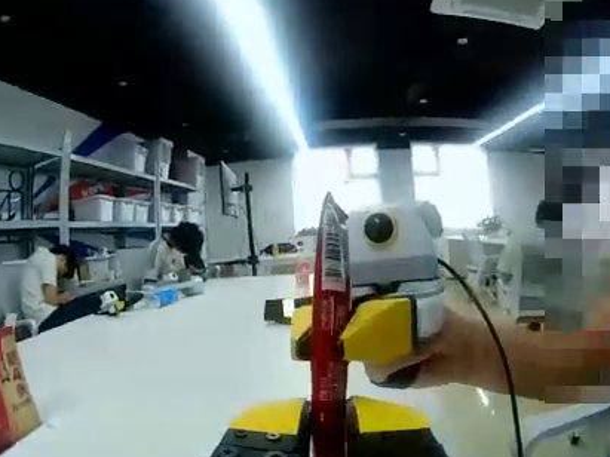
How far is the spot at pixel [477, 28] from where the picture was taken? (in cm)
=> approximately 189.8 centimeters
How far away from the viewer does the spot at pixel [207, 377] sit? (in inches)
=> approximately 20.9 inches
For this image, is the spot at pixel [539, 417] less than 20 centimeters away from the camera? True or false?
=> false
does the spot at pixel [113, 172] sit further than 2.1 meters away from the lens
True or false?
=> true
